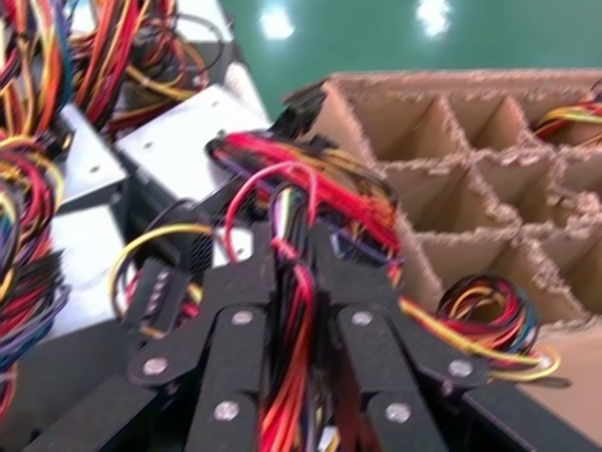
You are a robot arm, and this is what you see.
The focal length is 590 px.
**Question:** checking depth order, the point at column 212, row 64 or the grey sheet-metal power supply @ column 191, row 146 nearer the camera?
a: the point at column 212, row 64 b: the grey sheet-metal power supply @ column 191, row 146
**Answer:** b

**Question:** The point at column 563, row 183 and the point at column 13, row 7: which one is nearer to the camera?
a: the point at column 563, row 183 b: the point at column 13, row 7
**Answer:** b

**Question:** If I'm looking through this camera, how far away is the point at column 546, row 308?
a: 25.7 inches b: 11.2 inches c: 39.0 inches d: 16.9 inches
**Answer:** d

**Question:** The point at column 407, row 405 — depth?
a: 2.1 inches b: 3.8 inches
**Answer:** b

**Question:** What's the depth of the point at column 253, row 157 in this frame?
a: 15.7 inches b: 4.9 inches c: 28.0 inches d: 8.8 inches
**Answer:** a

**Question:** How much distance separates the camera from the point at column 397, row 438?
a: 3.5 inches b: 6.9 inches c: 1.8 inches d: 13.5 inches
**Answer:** a

